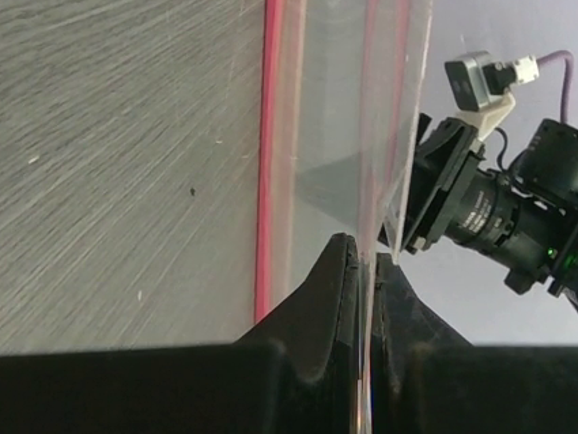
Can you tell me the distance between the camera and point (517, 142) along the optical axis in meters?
0.600

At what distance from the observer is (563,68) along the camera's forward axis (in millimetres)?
550

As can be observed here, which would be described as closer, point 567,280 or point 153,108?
point 153,108

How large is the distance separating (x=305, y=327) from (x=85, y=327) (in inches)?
5.68

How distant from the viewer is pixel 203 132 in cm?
29.1

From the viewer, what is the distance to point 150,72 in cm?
23.1

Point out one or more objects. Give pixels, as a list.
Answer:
- clear sheet [347, 60]

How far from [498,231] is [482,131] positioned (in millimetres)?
77

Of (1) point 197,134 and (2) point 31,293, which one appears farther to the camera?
(1) point 197,134

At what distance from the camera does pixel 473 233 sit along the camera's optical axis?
1.404 ft

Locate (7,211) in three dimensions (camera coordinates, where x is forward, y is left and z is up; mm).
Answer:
(168, 73, 2)

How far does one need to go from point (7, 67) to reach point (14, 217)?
4.0cm

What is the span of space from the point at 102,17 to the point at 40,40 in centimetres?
3.2

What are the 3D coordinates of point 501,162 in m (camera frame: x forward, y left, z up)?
(0.584, -0.220, 0.056)

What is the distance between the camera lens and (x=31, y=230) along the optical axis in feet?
0.588

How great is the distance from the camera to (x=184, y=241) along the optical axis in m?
0.287

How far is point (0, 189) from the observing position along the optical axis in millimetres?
165

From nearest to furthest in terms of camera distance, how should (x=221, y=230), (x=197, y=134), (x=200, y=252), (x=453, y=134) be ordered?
(x=197, y=134)
(x=200, y=252)
(x=221, y=230)
(x=453, y=134)
